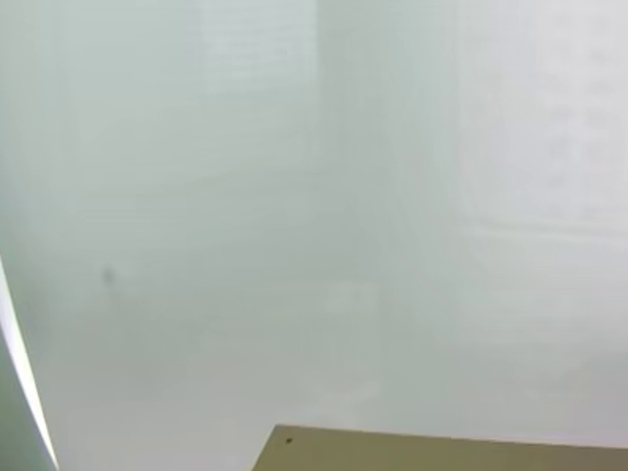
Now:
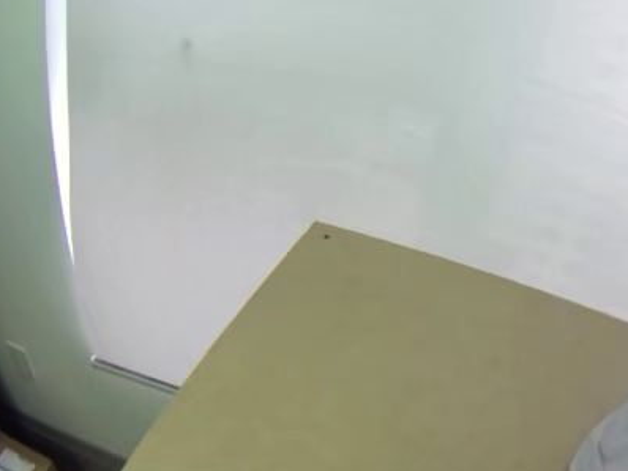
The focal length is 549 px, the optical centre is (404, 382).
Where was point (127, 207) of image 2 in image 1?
[101, 431]
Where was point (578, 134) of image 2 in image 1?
[508, 276]
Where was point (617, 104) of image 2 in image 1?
[539, 233]
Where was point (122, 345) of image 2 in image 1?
out of view
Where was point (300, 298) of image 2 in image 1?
out of view
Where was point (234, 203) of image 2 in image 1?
[198, 417]
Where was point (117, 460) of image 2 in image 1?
out of view
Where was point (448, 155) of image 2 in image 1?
[386, 331]
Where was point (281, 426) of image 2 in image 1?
out of view
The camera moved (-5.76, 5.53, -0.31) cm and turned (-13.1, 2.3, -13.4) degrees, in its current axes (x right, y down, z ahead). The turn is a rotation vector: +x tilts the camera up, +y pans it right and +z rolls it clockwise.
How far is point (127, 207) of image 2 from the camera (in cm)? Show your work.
Match in image 1: (101, 431)
Lens distortion: too large to triangulate
Estimated depth ≈ 65.3 cm
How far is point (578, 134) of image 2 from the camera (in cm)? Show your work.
Match in image 1: (508, 276)
Lens distortion: too large to triangulate
Estimated depth ≈ 47.4 cm
